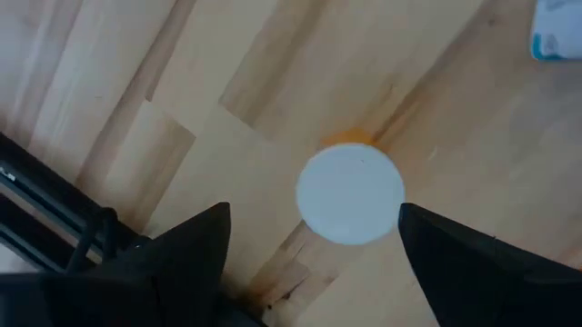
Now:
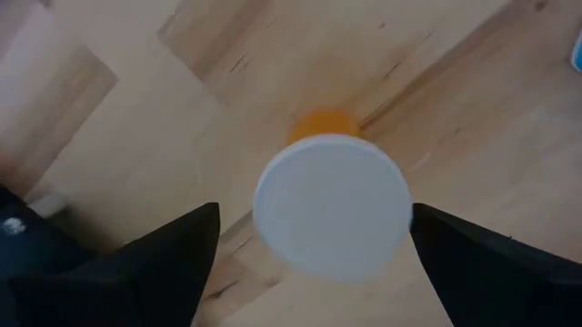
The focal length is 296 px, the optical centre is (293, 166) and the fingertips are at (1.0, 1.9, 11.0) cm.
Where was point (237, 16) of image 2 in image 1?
[272, 76]
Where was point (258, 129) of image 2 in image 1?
[297, 154]
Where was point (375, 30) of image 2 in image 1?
[370, 64]
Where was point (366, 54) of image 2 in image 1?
[366, 82]
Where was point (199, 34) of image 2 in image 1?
[246, 94]
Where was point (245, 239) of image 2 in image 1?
[302, 244]
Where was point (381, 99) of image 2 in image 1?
[385, 114]
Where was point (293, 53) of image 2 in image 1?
[313, 93]
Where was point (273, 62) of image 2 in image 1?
[300, 103]
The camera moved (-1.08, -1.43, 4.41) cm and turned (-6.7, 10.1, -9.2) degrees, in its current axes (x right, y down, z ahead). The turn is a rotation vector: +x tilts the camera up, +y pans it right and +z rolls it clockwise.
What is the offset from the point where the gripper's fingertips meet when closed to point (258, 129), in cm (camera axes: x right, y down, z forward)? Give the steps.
In image 1: (297, 154)
Lens distortion: small
With the camera's turn undone = (297, 154) rotated by (6.7, -10.1, 9.2) degrees = (249, 115)
Disparity in y = 115 - 129 = -14 px
Pixels from centre = 115 - 166 = -51 px
Depth = (focal length × move down - pixels from centre × move ahead) / disparity = (296 × (-1.43) - (-51) × 4.41) / (-14) = (-423.28 - (-224.91)) / (-14) = -198.37 / (-14) = 14.2 cm
Right of the camera = (x - centre x) × depth / focal length = (258 - 293) × 14.2 / 296 = -1.7 cm
Down from the camera = (y - centre y) × depth / focal length = (129 - 166) × 14.2 / 296 = -1.8 cm
From the fingertips = (right, down, depth) - fingertips = (-1.7, -1.8, 14.2) - (1.0, 1.9, 11.0) = (-2.7, -3.7, 3.2) cm
Between the fingers? no
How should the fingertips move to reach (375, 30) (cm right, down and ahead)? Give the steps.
In image 1: (370, 64)
Lens distortion: small
With the camera's turn undone = (370, 64) rotated by (6.7, -10.1, 9.2) degrees = (337, 38)
Disparity in x = 337 - 375 = -38 px
Pixels from centre = 337 - 293 = 44 px
Depth = (focal length × move right - pixels from centre × move ahead) / disparity = (296 × (-1.08) - 44 × 4.41) / (-38) = (-319.68 - 194.04) / (-38) = -513.72 / (-38) = 13.5 cm
Right of the camera = (x - centre x) × depth / focal length = (375 - 293) × 13.5 / 296 = 3.7 cm
Down from the camera = (y - centre y) × depth / focal length = (30 - 166) × 13.5 / 296 = -6.2 cm
From the fingertips = (right, down, depth) - fingertips = (3.7, -6.2, 13.5) - (1.0, 1.9, 11.0) = (2.7, -8.1, 2.5) cm
Between the fingers? no
